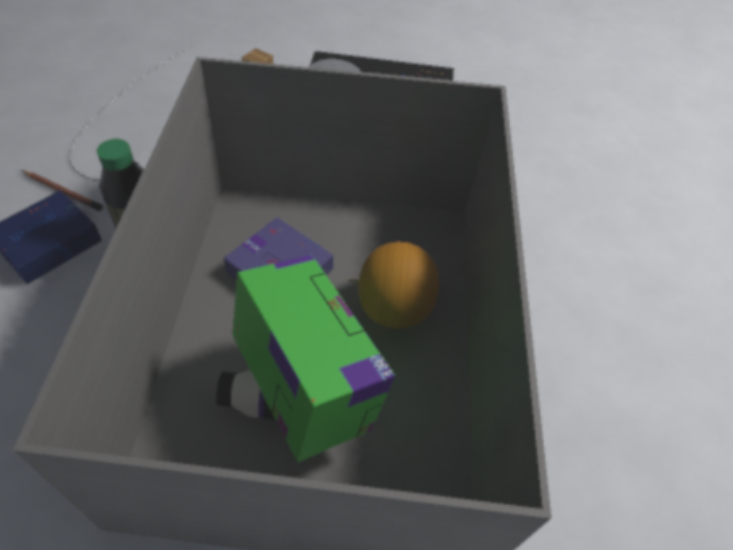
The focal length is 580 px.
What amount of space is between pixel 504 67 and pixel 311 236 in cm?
45.2

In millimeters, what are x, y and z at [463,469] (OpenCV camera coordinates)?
(83, 167, 499)

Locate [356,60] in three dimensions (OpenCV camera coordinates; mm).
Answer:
(-14, -295, 803)

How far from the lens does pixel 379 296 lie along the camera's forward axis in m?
0.529

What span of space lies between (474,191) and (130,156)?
35.5cm

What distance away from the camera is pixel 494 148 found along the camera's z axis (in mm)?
562

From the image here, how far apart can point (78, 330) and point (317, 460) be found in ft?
0.750

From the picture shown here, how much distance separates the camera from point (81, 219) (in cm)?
61.0

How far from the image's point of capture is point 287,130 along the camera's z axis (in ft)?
2.027

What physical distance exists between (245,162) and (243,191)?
1.66 inches

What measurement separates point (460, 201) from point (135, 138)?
16.61 inches

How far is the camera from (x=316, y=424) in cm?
40.4

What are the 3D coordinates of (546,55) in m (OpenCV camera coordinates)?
(0.277, -0.339, 0.920)

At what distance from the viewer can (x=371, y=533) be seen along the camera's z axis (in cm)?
37.4

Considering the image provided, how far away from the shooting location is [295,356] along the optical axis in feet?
1.333

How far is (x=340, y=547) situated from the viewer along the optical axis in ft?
1.351

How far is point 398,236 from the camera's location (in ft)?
2.165
